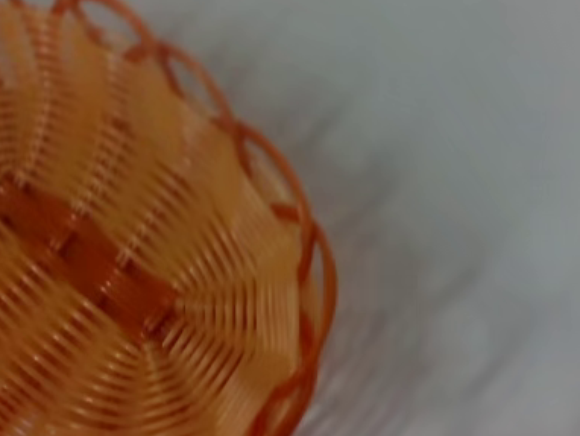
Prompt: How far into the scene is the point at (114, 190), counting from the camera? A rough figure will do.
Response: About 27 cm.

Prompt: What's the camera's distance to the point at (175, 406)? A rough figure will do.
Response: About 24 cm.

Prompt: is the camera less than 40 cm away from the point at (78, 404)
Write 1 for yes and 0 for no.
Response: 1

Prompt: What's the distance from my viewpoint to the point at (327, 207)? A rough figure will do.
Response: About 26 cm.

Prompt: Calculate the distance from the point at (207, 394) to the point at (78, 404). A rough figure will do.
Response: About 4 cm.

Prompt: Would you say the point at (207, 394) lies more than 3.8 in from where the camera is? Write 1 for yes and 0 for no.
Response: 1

